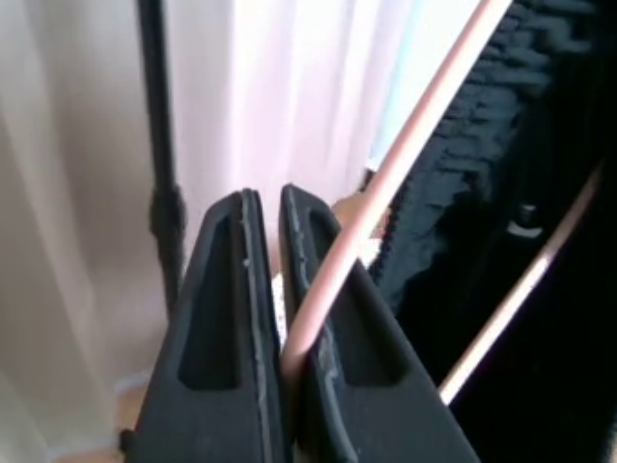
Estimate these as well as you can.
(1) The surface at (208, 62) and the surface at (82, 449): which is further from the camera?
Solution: surface at (82, 449)
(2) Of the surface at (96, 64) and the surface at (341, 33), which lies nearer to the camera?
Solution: surface at (96, 64)
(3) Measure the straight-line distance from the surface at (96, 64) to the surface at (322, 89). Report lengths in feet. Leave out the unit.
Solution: 2.1
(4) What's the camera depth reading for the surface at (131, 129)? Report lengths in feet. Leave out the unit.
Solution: 2.8
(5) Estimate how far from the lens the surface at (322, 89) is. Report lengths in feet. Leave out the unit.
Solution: 4.2
